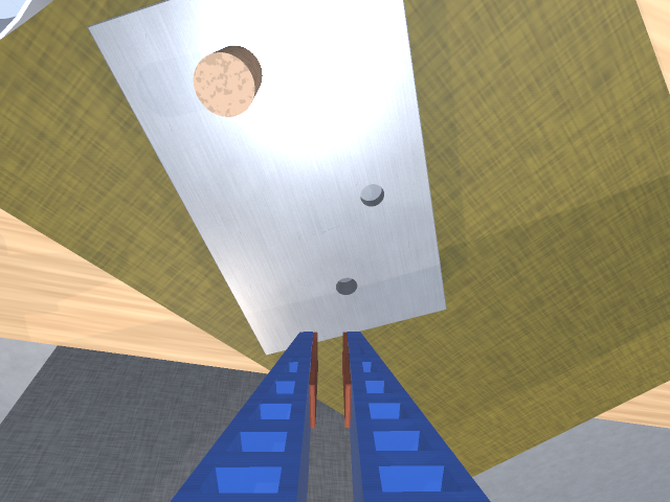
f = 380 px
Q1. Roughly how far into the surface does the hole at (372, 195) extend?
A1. 0.3 inches

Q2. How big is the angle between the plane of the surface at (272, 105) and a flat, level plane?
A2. 0 degrees

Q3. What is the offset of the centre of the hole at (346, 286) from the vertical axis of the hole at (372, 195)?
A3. 2.3 inches

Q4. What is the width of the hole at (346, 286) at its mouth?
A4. 0.5 inches

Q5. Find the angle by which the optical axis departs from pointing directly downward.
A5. 33 degrees

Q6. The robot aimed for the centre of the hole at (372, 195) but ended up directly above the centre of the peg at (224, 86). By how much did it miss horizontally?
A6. 3.2 inches

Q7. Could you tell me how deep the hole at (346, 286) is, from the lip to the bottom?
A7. 0.5 inches

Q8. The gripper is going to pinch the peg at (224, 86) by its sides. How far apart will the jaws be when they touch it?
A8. 0.8 inches

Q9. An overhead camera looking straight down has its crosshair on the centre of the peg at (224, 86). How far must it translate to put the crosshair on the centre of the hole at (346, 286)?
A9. 4.8 inches

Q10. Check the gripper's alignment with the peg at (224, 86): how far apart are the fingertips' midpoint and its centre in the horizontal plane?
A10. 2.6 inches

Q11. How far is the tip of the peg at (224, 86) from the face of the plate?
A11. 1.3 inches

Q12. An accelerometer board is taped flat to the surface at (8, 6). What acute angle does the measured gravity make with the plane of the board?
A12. 90 degrees

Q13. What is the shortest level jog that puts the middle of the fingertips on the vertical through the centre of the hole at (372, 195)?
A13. 1.1 inches

